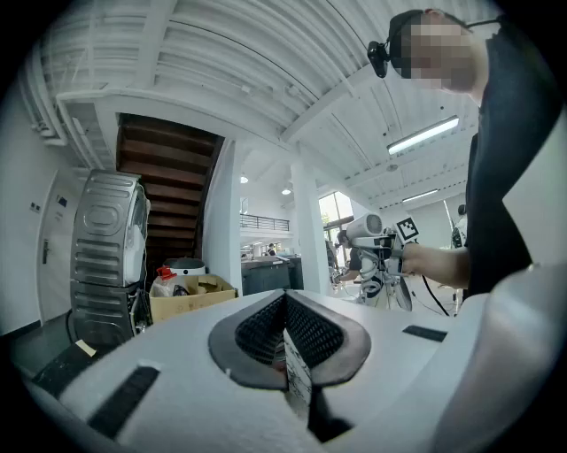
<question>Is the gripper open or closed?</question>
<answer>The gripper looks nearly closed, with only a narrow gap between its fingers.</answer>
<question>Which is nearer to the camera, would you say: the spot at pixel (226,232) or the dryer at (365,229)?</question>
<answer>the dryer at (365,229)</answer>
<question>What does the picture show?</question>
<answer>A fisheye view past a gripper's dark, textured fingers shows a person in a dark top beside robotic equipment in a white room, with stacked grey machines and a staircase on the left.</answer>
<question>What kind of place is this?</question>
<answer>A white industrial-style indoor workspace</answer>
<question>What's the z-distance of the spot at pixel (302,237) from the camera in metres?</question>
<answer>1.59 meters</answer>
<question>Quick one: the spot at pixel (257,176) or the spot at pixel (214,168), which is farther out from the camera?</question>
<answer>the spot at pixel (257,176)</answer>
